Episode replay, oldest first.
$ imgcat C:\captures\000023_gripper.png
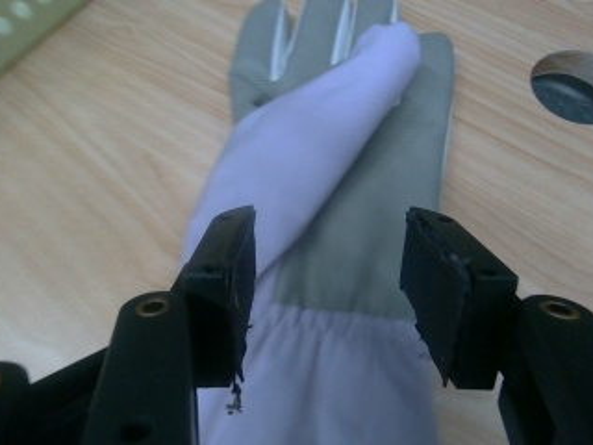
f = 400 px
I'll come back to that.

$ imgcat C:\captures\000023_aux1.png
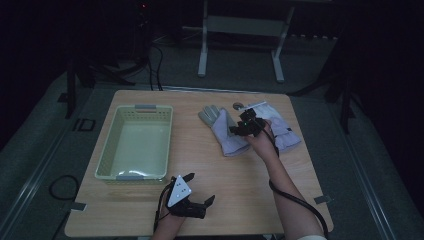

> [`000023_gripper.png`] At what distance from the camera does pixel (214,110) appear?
The camera is 219 millimetres from pixel (214,110).
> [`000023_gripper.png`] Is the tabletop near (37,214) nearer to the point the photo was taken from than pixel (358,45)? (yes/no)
No
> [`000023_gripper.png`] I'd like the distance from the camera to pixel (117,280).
About 184 millimetres.
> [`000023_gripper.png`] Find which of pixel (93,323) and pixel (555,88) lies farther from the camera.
pixel (555,88)
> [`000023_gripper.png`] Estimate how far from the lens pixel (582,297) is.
The depth is 170 millimetres.
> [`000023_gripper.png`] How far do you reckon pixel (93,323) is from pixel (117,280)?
21 millimetres
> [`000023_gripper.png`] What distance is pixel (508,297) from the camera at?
About 71 millimetres from the camera.
